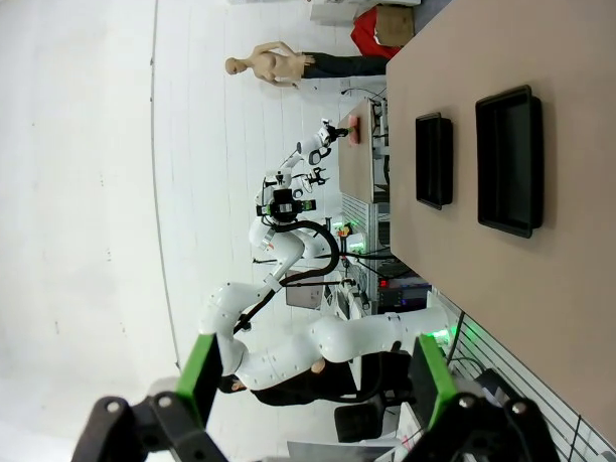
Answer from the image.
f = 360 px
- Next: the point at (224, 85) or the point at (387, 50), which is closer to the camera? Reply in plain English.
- Comparing how far the point at (224, 85) and the point at (387, 50) are from the camera, the nearer is the point at (387, 50).
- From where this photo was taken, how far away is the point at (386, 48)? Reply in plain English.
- From the lens, the point at (386, 48) is about 2.97 metres away.
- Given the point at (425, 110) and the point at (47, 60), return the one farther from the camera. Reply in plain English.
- Checking the point at (425, 110) against the point at (47, 60), the farther from the camera turns out to be the point at (47, 60).
